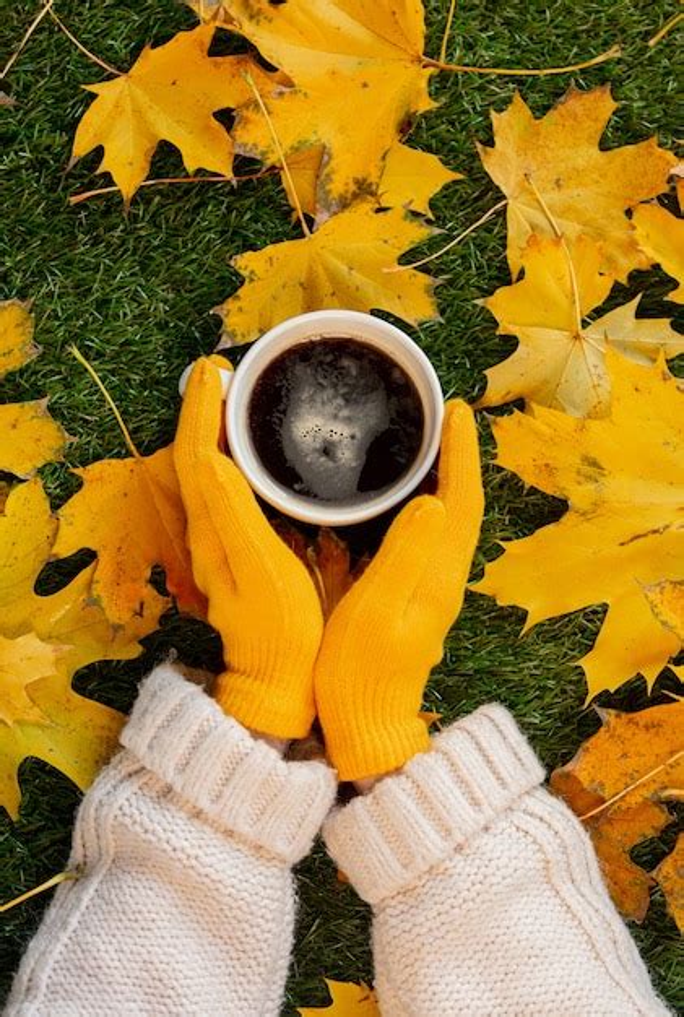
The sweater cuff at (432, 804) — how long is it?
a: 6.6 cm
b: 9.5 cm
b
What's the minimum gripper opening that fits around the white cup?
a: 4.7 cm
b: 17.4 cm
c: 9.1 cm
c
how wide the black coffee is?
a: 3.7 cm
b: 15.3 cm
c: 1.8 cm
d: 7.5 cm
d
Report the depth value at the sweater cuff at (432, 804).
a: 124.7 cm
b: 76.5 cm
b
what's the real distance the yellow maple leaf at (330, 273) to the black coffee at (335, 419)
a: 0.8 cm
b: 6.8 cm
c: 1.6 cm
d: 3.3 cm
b
